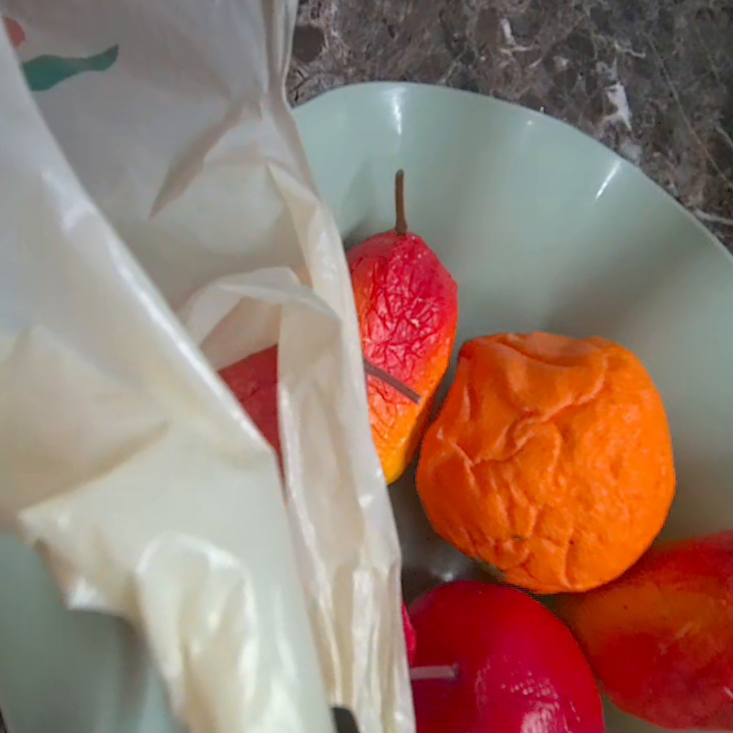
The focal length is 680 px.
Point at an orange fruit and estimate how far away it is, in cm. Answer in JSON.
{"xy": [547, 471], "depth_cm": 16.7}
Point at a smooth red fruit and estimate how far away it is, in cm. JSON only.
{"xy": [507, 717], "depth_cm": 15.8}
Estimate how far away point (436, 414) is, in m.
0.204
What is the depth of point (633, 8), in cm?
29.4
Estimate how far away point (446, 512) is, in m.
0.184
